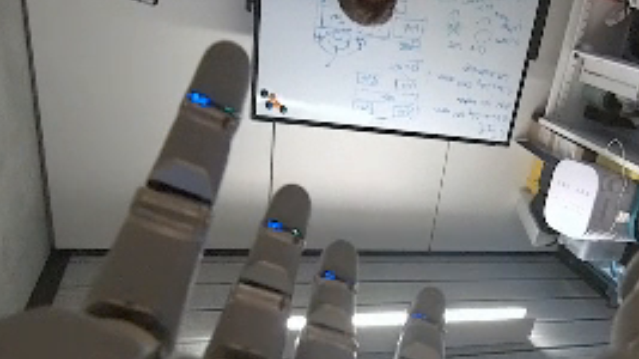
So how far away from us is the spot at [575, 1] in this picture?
About 91.7 in.

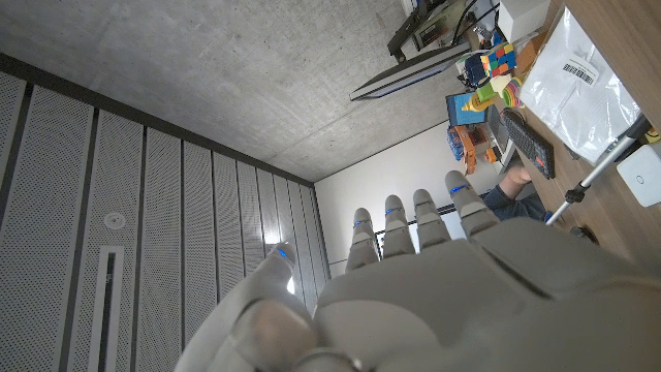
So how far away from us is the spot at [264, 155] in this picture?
About 77.1 in.

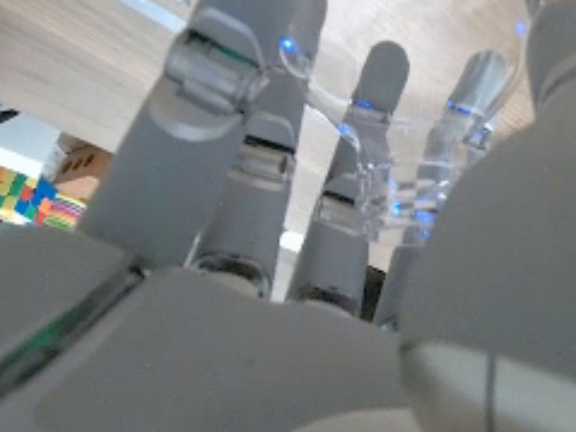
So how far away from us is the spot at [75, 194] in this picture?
About 33.6 in.

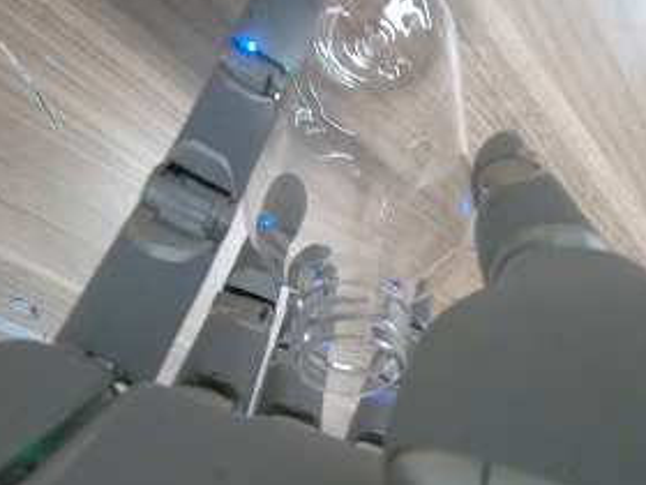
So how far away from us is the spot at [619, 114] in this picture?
About 8.2 in.

